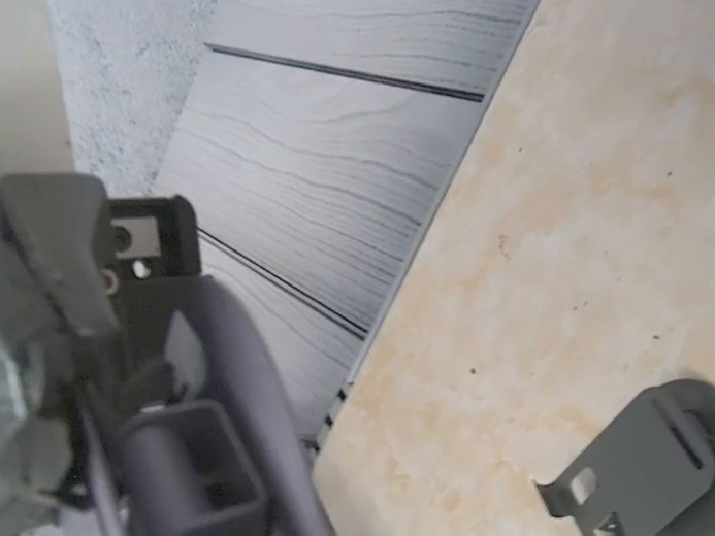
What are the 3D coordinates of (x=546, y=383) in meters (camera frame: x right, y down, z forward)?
(0.115, 0.069, 0.423)

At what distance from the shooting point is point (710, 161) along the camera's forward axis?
0.387 m

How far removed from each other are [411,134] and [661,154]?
0.281 meters

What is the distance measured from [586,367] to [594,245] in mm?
74

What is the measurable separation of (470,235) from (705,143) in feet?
0.614

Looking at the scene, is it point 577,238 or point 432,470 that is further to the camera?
point 432,470

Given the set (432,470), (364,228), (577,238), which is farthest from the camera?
(364,228)

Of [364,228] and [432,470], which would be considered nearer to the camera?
[432,470]

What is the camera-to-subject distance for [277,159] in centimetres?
63.2

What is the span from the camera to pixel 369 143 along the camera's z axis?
654 millimetres

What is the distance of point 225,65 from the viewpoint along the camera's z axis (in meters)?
0.600

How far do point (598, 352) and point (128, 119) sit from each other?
407 millimetres

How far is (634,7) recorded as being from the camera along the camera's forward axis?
489mm

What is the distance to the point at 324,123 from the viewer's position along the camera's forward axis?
25.10 inches

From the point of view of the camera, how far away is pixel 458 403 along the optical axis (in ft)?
1.590

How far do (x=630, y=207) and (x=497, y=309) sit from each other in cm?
10.8

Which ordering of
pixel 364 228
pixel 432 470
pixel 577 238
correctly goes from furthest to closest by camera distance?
pixel 364 228, pixel 432 470, pixel 577 238

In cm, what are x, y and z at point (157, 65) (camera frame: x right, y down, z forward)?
(-16.2, -14.5, 58.5)

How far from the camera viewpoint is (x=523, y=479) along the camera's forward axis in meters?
0.406

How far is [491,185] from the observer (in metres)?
0.551

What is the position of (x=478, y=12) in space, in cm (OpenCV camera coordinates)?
(10.3, -19.8, 65.2)

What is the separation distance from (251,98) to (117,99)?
10.9cm
